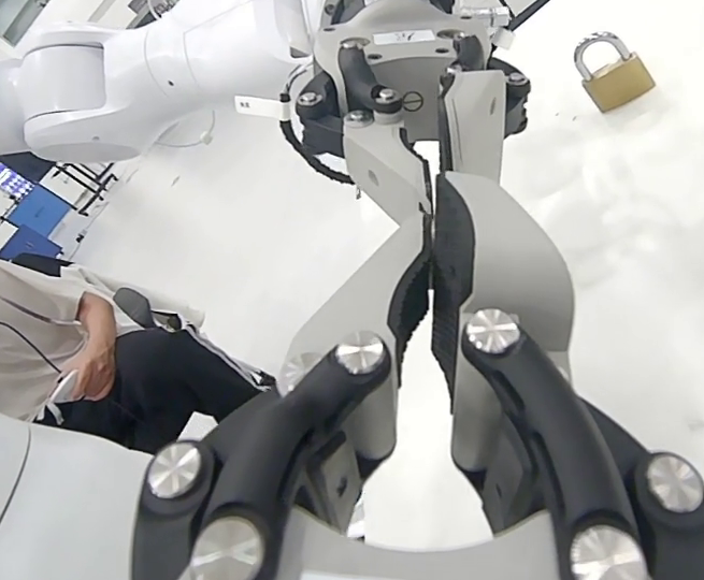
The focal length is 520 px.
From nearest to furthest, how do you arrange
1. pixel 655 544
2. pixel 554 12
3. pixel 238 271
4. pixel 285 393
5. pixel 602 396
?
pixel 655 544
pixel 285 393
pixel 602 396
pixel 554 12
pixel 238 271

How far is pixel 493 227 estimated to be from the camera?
0.097 m

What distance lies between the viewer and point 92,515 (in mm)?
415

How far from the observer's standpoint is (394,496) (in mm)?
356

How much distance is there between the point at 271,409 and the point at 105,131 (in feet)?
1.308

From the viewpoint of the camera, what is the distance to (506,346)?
0.276 ft

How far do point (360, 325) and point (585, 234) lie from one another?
0.287 metres

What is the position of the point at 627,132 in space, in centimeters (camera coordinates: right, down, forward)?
(20.4, -11.4, 34.8)

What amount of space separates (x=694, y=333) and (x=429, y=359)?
0.187 metres

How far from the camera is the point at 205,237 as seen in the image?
143.03 inches

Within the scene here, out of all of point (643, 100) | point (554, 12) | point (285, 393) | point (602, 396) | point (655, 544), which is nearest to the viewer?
point (655, 544)

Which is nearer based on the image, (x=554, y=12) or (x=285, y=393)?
(x=285, y=393)

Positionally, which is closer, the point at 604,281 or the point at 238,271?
the point at 604,281

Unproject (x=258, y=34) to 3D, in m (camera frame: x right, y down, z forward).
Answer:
(-0.062, -0.171, 0.328)

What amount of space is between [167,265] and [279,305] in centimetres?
176.5

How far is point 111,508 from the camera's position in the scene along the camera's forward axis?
0.425 meters

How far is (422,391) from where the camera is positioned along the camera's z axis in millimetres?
383

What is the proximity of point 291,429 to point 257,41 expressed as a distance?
0.317m

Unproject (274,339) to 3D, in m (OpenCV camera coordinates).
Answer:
(-0.312, 0.202, 2.250)

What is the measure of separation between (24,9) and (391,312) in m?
6.856

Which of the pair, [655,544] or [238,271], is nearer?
[655,544]

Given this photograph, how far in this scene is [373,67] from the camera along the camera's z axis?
187mm

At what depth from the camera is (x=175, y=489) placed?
0.255ft
